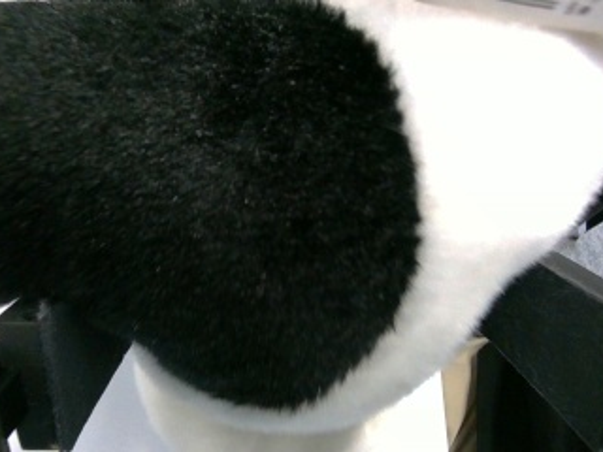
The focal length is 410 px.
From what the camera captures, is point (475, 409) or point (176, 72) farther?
point (475, 409)

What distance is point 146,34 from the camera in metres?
0.067

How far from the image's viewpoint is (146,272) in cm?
6.9

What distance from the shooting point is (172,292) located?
0.071 meters

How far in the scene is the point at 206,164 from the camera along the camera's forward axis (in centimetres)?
6.8

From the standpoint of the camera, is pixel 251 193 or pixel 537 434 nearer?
pixel 251 193

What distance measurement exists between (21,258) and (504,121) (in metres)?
0.088

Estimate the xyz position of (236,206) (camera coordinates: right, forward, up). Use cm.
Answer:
(-1.1, 6.9, 0.3)

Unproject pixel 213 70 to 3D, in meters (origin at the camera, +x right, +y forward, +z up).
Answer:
(-0.015, 0.067, 0.026)

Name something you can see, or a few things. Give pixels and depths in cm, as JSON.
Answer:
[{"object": "fur", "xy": [202, 189], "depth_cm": 6.8}]

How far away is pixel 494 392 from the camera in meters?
0.359

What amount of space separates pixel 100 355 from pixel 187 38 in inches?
2.51

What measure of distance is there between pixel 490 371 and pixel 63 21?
1.345 ft

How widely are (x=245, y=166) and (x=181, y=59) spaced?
0.068 feet

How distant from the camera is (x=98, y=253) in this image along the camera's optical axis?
2.70 inches

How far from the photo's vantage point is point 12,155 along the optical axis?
0.208ft

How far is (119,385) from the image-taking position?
0.695 feet

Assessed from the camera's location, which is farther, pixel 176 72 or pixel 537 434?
pixel 537 434
